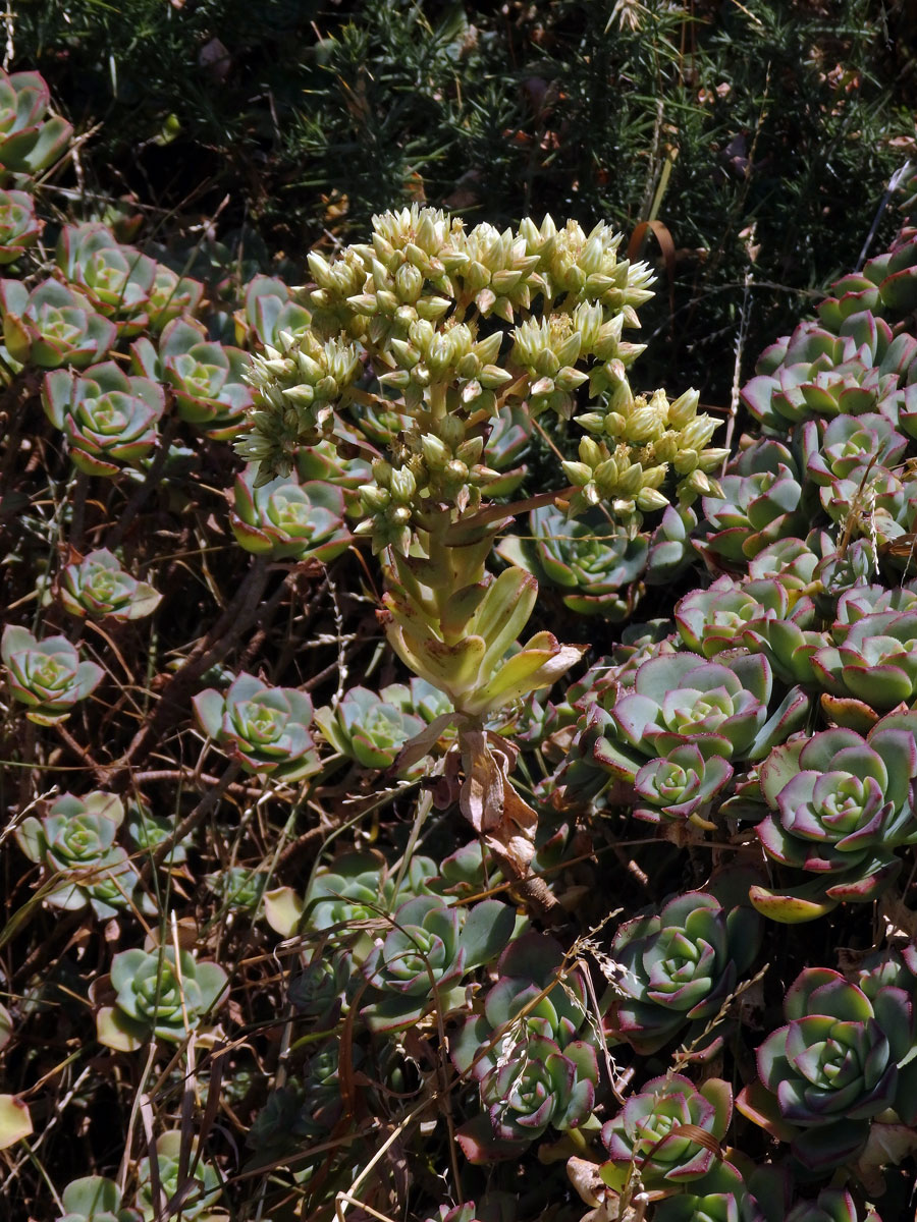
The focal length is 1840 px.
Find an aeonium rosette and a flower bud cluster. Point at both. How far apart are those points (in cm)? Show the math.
Aeonium rosette: pixel (526, 1053), depth ≈ 64.7 cm
Flower bud cluster: pixel (469, 363), depth ≈ 61.7 cm
Offset across the image ≈ 24.0 cm
Depth offset = 64.7 − 61.7 = 3.0 cm
Straight-line distance = √(offset across the image² + depth offset²) = √(24.0² + 3.0²) = 24.2 cm
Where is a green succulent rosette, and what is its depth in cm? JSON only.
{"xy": [679, 967], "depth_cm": 64.6}
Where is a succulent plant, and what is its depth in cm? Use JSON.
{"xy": [678, 731], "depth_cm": 67.1}
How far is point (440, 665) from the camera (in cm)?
67.8
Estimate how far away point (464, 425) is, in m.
0.628
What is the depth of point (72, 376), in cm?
82.2
